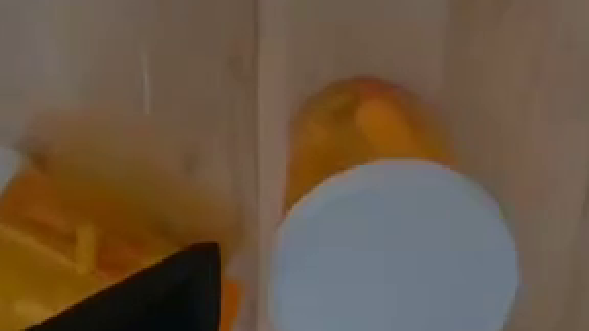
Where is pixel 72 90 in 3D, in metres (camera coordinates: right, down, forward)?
(-0.054, -0.018, 0.172)

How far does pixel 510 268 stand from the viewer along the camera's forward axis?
0.11 metres

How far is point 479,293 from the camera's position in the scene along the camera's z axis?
115 millimetres

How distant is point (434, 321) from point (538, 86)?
8.3cm

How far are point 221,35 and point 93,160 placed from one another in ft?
0.16

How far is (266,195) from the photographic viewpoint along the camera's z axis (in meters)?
0.18

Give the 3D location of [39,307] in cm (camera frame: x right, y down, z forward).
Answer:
(-5.3, 3.0, 15.0)

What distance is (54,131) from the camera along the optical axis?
0.18 meters

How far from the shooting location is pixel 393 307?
0.12m

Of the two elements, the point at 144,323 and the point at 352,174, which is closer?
the point at 144,323

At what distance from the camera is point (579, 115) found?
0.17 metres

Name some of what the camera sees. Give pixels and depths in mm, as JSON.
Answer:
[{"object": "upright orange bottle", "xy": [383, 235], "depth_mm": 112}]

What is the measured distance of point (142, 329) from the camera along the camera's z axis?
8.0 cm

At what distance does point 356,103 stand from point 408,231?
0.187 ft

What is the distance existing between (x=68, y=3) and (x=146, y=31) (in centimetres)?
1.8

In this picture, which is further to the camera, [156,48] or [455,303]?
[156,48]

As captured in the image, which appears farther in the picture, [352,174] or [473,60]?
[473,60]

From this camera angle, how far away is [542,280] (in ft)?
0.64
